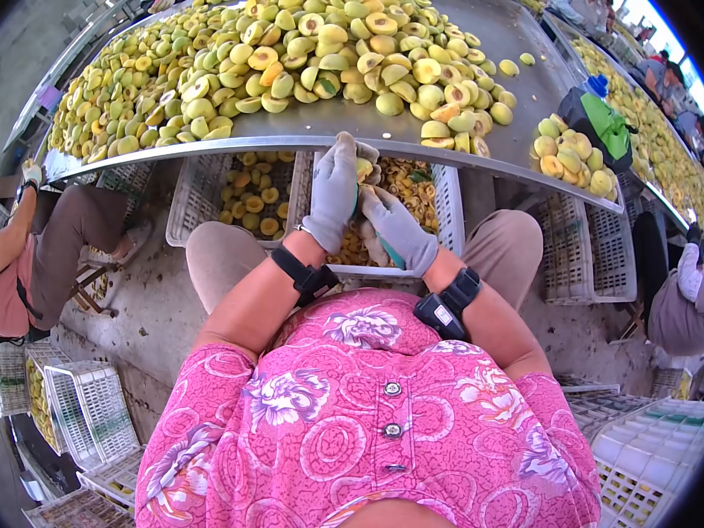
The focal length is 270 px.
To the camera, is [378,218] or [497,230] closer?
[378,218]

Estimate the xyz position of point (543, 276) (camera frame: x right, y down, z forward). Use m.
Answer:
(0.774, 0.047, 0.890)

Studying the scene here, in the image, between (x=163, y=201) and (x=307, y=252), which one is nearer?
(x=307, y=252)

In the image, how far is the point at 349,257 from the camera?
0.743m

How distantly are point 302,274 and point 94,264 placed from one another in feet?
4.231

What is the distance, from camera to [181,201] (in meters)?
0.655

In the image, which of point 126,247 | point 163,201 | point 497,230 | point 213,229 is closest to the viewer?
point 497,230

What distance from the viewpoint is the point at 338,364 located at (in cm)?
23.3

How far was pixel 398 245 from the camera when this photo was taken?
1.085 ft

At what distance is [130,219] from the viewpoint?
2.905 feet

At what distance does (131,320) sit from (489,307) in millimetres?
1238

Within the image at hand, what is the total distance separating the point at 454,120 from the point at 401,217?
0.270m

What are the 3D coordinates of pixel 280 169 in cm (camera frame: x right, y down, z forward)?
(-26.5, -35.8, 95.4)

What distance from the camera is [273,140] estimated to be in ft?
1.473

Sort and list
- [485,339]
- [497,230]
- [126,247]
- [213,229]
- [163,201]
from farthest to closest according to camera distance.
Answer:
[163,201] → [126,247] → [213,229] → [497,230] → [485,339]

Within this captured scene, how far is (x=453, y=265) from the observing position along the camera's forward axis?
328 mm

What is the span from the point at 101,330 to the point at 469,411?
1.426m

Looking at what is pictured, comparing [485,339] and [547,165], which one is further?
[547,165]

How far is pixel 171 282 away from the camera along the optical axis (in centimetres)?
89.0

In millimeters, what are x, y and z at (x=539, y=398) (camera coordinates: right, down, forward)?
(191, 132, 198)

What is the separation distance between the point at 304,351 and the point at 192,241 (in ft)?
1.217

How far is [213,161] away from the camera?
0.804 m

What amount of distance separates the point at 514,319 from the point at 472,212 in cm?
68.9
